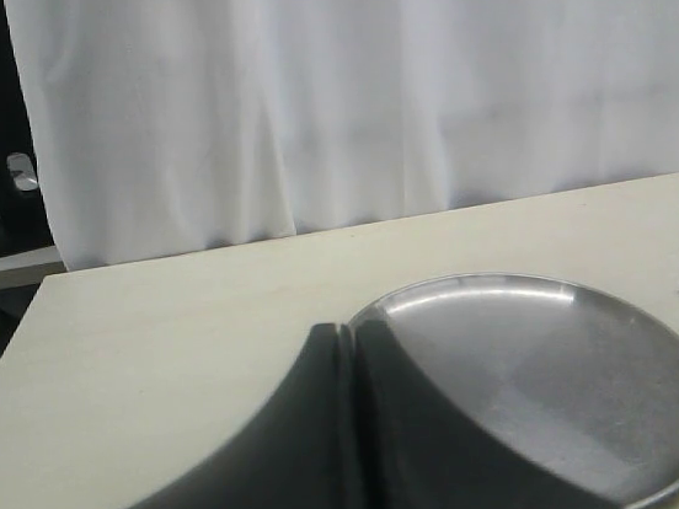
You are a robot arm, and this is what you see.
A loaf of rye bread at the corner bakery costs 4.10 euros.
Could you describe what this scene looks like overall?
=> A shiny round metal dish sits on a pale, flat tabletop, with a white curtain hanging behind it. Dark, blurry gripper fingers reach in from the bottom of the view, and there is a dark area at the left edge.
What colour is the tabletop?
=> Pale cream
Depth reading at the spot at [19, 406]?
=> ~46.7cm
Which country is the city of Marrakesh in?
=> Marrakesh is in Morocco.
Would you say the plate @ [572, 370] lies more than 20cm from where the camera is? (yes/no)
=> yes
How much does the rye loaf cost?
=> 4.10 euros
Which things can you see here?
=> Metal dish, table, curtain, dark gripper fingers
How far is the spot at [100, 79] from where the picture was taken?
=> ~58.9cm
Who's farther from the camera here, the spot at [545, 63] or the spot at [79, 413]?
=> the spot at [545, 63]
